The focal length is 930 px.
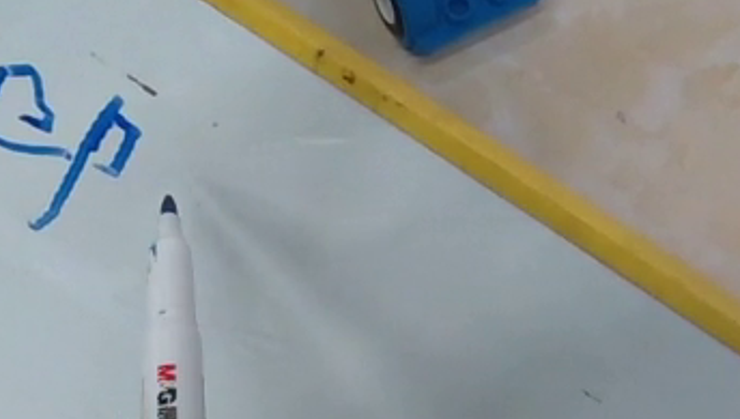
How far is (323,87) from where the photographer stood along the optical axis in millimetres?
169

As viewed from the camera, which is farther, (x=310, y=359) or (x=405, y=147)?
(x=310, y=359)

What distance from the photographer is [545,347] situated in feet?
0.57

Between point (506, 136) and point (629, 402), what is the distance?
0.19 meters

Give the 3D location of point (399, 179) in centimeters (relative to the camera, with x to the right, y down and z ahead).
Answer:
(0.5, -0.5, 17.1)

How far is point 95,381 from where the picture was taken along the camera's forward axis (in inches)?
9.12

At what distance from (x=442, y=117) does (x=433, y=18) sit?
7.28 inches

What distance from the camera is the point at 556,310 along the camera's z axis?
171mm

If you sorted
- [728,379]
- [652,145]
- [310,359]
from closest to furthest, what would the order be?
[728,379] → [310,359] → [652,145]

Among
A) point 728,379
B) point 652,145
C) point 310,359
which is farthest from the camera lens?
point 652,145

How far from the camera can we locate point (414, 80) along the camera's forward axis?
0.36m

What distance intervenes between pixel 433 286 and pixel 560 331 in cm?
2.4

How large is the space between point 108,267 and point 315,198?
0.198 feet

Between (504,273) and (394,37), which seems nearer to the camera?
(504,273)

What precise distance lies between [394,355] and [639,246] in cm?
5.3

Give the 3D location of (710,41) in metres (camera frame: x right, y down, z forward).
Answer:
(0.121, -0.059, 0.373)

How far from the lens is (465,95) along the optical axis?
36.0 centimetres

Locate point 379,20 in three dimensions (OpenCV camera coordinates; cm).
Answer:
(0.2, -7.0, 36.4)

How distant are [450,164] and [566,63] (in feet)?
0.70

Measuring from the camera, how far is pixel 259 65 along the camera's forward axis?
0.17 m

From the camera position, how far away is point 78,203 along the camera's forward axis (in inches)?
8.06

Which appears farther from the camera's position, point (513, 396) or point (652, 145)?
point (652, 145)

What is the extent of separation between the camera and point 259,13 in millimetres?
166
